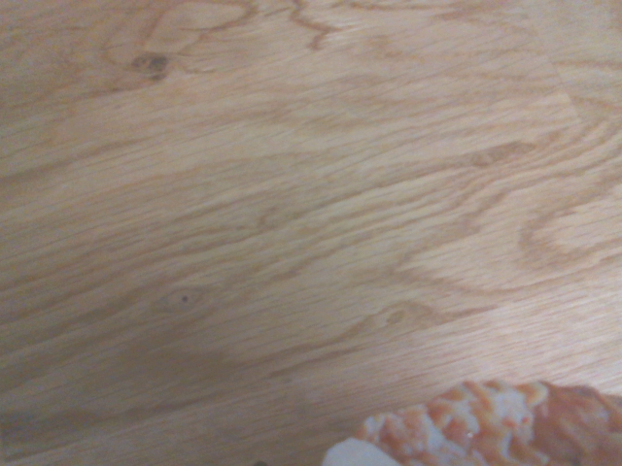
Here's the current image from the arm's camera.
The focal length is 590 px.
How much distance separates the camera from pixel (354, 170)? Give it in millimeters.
Looks like 180 millimeters.
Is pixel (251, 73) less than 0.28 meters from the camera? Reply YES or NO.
YES
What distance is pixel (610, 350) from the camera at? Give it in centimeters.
Pixel (610, 350) sits about 16.7 centimeters away.
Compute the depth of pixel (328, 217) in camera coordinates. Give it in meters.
That's 0.174 meters.
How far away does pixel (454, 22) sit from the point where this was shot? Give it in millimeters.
Close to 201 millimeters.
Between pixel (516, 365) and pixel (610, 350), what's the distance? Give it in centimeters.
About 2.8 centimeters.
